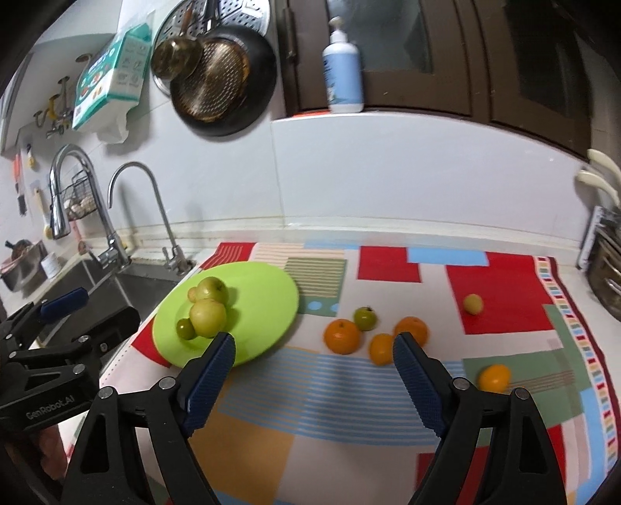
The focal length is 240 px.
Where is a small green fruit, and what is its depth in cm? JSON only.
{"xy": [365, 318], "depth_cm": 27.6}
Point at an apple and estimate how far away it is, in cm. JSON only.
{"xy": [208, 314], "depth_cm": 27.0}
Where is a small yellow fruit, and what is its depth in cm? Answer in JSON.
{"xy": [473, 302], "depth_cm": 27.4}
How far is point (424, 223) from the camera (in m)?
0.404
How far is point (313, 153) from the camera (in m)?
0.382
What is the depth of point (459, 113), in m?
0.324
